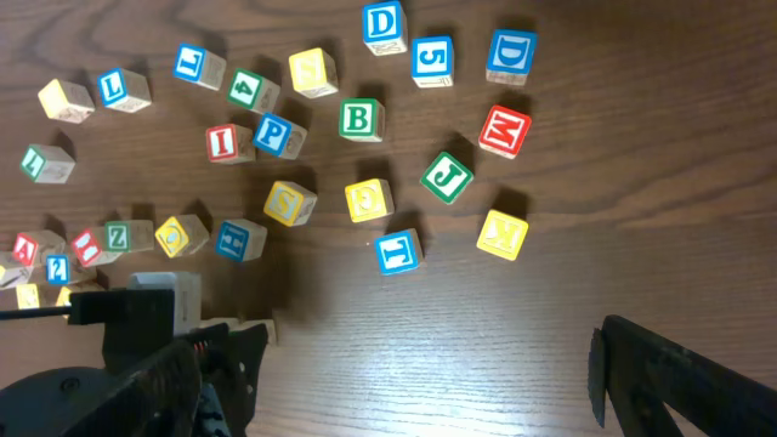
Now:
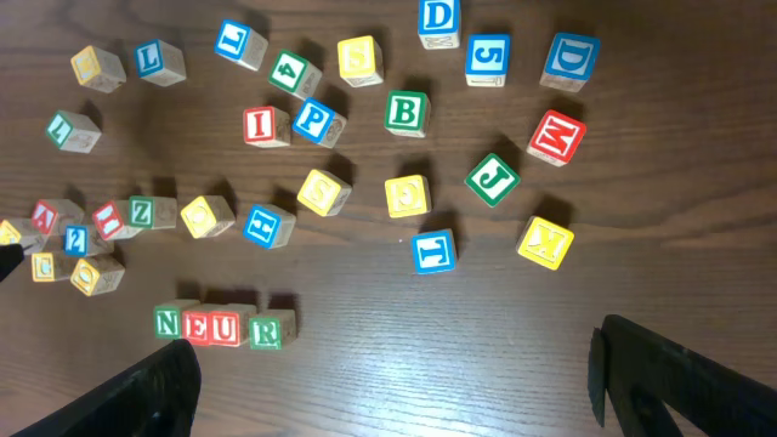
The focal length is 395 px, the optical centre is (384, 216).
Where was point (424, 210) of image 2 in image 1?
[384, 212]
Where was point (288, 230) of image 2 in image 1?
[259, 242]
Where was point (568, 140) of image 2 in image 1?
[515, 133]
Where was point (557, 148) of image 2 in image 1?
[505, 142]
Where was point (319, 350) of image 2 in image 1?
[300, 356]
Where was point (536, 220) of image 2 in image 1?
[491, 213]
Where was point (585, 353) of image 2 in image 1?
[553, 339]
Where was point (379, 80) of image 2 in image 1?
[333, 90]
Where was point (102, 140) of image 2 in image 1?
[77, 169]
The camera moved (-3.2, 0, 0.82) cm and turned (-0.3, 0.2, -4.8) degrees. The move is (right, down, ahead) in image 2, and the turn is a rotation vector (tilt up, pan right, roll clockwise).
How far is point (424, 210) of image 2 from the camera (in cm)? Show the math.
Same point in image 1: (384, 212)
Lens distortion: small
Corrected for the turn = (384, 212) rotated by (0.3, -0.2, 4.8) degrees = (383, 210)
Disparity in x = 383 - 424 = -41 px
Pixels from centre = 383 - 384 = -1 px
Depth = (focal length * move right - pixels from centre * move ahead) / disparity = (395 * (-3.2) - (-1) * 0.82) / (-41) = (-1264 - (-0.82)) / (-41) = -1263.18 / (-41) = 30.8 cm
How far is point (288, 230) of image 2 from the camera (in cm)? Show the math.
Same point in image 1: (259, 242)
Lens distortion: small
Corrected for the turn = (259, 242) rotated by (0.3, -0.2, 4.8) degrees = (256, 229)
Disparity in x = 256 - 288 = -32 px
Pixels from centre = 256 - 384 = -128 px
Depth = (focal length * move right - pixels from centre * move ahead) / disparity = (395 * (-3.2) - (-128) * 0.82) / (-32) = (-1264 - (-104.96)) / (-32) = -1159.04 / (-32) = 36.2 cm
